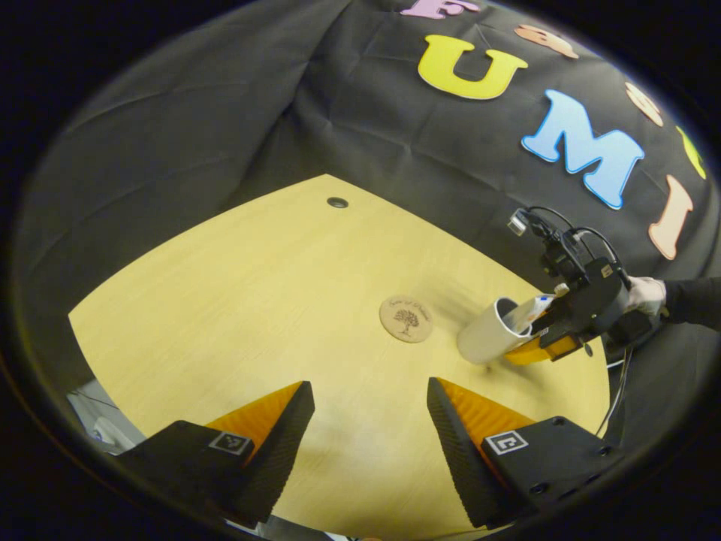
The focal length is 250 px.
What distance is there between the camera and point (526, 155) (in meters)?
0.548

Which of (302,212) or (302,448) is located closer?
(302,448)

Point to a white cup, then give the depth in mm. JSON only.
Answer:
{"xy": [489, 340], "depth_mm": 320}

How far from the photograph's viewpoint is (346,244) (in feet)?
1.732

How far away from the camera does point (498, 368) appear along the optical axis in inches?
14.32

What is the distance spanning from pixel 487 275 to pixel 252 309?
584mm

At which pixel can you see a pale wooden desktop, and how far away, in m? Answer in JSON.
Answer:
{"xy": [252, 300], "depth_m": 0.348}

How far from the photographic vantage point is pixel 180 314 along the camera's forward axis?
281 mm

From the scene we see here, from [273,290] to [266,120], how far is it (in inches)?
33.89

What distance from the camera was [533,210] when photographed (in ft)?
1.974

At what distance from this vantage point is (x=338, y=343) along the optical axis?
33.8cm

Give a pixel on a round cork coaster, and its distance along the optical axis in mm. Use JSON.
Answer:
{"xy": [406, 319], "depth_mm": 406}

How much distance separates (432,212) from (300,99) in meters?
0.794

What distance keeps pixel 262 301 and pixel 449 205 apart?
26.58 inches

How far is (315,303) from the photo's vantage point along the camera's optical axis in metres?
0.381

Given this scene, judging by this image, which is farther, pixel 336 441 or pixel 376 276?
pixel 376 276

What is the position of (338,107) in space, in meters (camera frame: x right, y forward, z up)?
(-0.097, 0.727, 0.721)

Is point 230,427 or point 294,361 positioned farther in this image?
point 294,361

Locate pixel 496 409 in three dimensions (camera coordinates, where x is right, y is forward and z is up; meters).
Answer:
(0.070, 0.091, -0.083)

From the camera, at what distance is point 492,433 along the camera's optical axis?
0.069m
